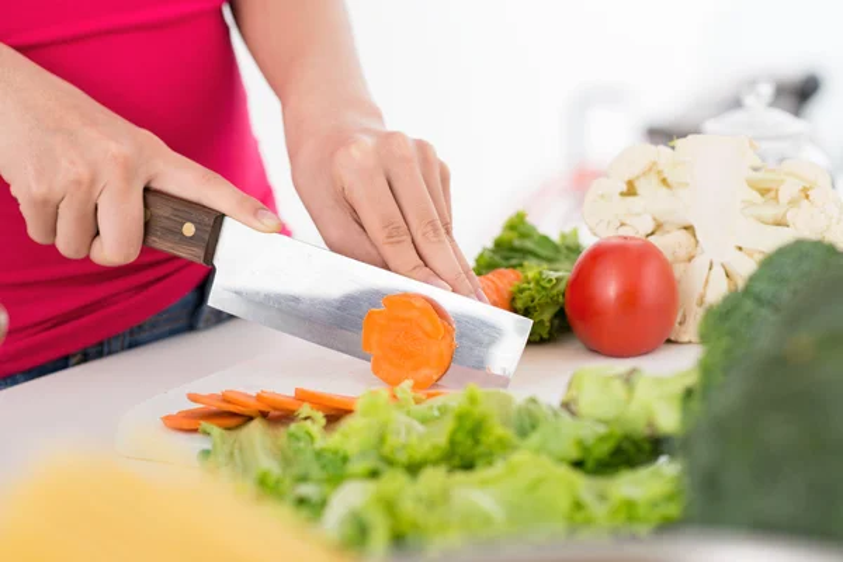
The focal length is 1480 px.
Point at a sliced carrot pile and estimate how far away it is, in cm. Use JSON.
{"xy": [266, 408], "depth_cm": 79.4}
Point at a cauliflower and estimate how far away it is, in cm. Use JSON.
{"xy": [713, 214], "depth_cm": 93.0}
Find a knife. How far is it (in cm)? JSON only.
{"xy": [323, 291], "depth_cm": 87.2}
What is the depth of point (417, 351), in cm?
83.9
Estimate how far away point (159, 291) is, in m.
0.929
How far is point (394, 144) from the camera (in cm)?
90.7
